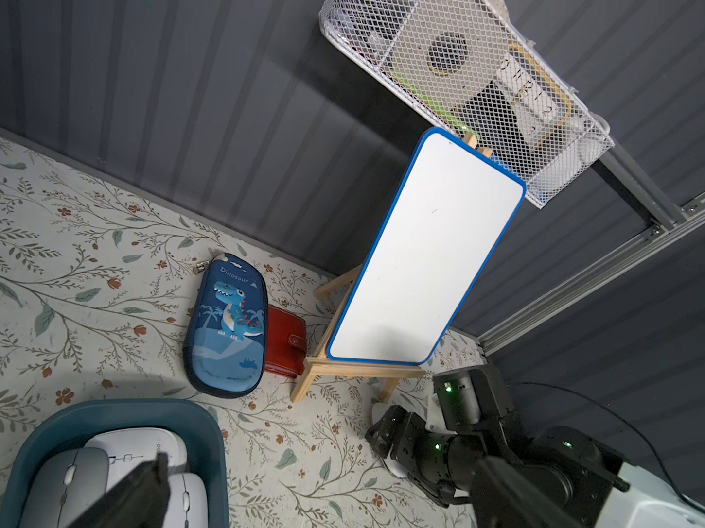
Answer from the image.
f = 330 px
<question>For alignment with the gripper, which side of the frame should the white mouse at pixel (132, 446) be shifted toward?</question>
<answer>right</answer>
<question>To drag the red wallet across to the white mouse, does it go up or down in the image?</question>
<answer>down</answer>
<question>Is the red wallet farther from or closer to the camera than the dark teal storage box at pixel (84, 419)? State which.</question>
<answer>farther</answer>
<question>To widen the gripper's gap from the dark teal storage box at pixel (84, 419), is a move to the left or to the right needed?</question>
<answer>right</answer>
<question>Relative to the red wallet, is the white mouse on the left or the right in the image?</question>
<answer>left</answer>
